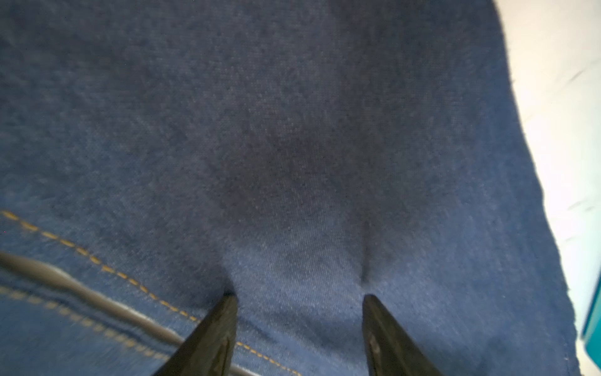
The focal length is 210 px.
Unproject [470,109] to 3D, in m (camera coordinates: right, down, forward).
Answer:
(0.067, -0.028, 0.083)

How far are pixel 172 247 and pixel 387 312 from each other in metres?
0.085

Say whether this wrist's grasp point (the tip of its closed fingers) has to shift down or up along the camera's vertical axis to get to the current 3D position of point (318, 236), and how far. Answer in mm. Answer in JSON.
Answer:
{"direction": "up", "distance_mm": 31}

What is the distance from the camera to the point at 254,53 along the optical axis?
0.207 ft

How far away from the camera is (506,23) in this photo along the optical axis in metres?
0.073

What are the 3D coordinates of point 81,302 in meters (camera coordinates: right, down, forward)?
(-0.085, 0.042, 0.082)

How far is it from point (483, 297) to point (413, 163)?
4.13 inches

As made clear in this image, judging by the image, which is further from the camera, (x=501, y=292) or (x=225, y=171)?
(x=501, y=292)

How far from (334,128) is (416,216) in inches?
2.26

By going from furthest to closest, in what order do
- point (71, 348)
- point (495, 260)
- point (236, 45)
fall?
point (495, 260) > point (71, 348) > point (236, 45)

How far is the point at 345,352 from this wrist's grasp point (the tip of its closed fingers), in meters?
0.056

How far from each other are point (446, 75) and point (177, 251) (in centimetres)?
11.8

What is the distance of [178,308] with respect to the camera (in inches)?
3.60

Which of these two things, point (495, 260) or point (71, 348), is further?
point (495, 260)

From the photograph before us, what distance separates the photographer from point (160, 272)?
8.4cm

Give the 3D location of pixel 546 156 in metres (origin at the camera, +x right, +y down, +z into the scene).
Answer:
(0.115, -0.013, 0.098)

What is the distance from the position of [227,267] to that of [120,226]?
0.041m

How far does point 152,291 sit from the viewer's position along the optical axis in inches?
3.39

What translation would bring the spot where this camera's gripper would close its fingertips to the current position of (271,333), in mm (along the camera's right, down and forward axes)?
(-14, 18, 13)

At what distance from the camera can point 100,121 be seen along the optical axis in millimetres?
62

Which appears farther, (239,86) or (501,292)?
(501,292)

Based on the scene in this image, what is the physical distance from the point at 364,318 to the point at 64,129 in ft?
0.401

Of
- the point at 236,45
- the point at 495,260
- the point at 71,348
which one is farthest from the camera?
the point at 495,260

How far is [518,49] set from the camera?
0.077m

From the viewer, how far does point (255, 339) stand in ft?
0.350

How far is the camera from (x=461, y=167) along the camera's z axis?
92 millimetres

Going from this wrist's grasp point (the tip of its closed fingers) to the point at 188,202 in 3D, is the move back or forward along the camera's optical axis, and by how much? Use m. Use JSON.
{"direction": "back", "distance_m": 0.018}
